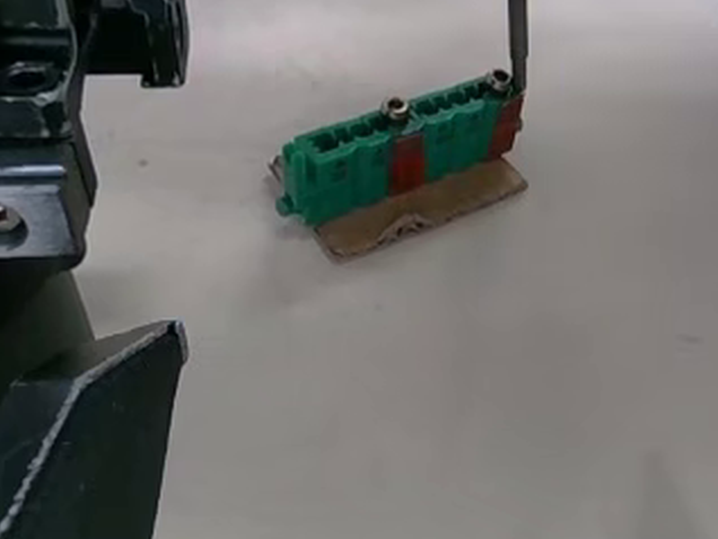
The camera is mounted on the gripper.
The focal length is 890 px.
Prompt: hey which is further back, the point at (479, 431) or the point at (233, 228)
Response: point at (233, 228)

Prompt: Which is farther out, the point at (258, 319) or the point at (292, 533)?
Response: point at (258, 319)

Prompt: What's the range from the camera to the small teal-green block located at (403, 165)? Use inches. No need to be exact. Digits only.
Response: 6

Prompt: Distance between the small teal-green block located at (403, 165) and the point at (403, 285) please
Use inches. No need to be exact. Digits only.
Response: 1

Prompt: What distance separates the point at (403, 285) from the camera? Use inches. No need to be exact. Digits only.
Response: 6

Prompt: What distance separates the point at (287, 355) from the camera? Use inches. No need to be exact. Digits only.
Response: 6

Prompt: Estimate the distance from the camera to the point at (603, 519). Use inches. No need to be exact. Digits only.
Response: 5

